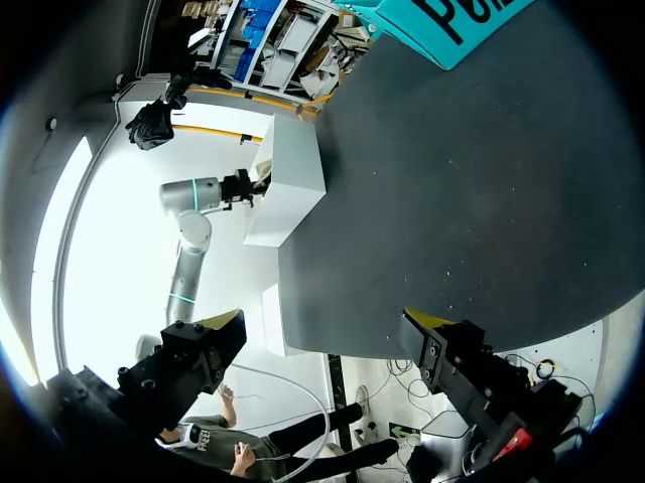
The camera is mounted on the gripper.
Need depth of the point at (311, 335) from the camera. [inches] about 20.8 inches
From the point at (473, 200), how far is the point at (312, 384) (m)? about 1.746 meters
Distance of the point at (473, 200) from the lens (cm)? about 20.4 centimeters
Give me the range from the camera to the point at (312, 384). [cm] about 142.1 centimeters
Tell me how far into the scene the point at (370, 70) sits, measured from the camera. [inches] about 15.1 inches
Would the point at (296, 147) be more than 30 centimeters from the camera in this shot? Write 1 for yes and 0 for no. 1
